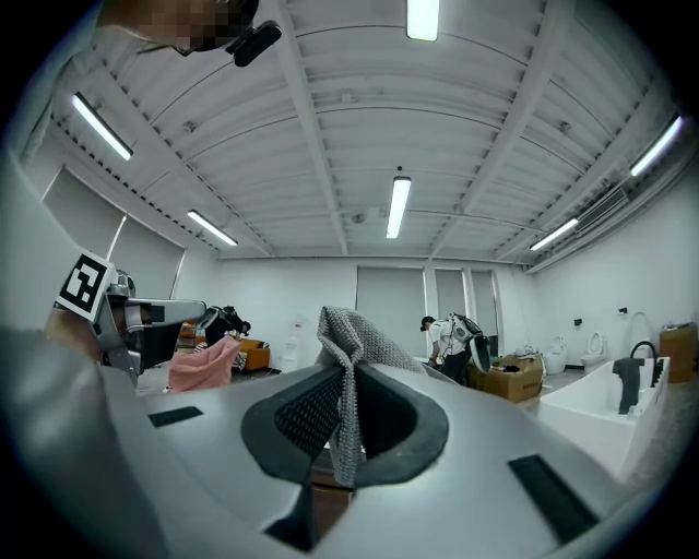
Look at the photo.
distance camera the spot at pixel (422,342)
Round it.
I'd estimate 125 inches.
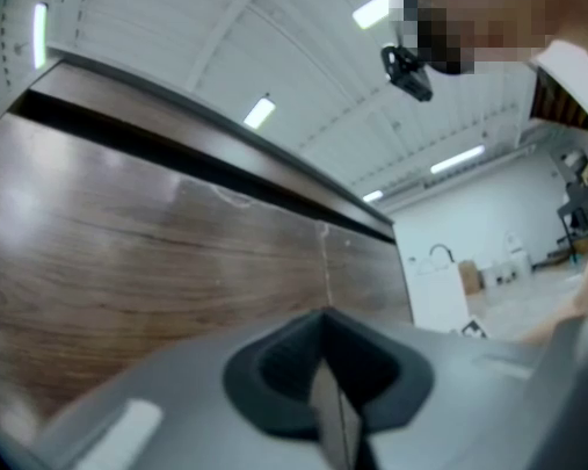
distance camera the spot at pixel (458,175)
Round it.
I'd estimate 107 inches.
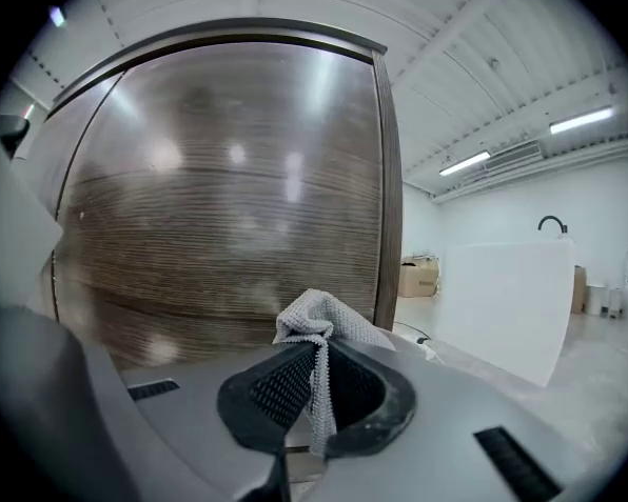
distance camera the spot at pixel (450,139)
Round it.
I'd estimate 80 inches.
